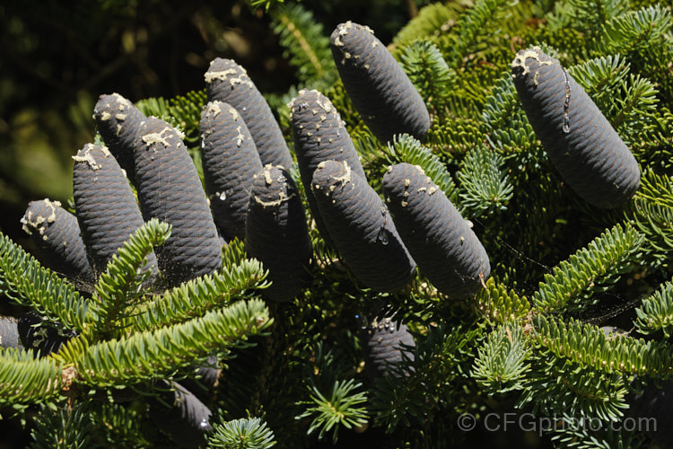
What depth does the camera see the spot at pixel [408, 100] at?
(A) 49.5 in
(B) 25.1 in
B

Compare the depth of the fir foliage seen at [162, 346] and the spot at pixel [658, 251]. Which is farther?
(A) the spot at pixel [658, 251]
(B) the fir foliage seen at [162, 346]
A

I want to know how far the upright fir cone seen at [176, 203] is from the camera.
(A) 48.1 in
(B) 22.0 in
B

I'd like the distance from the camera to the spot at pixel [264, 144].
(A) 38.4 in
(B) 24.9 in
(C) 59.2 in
B

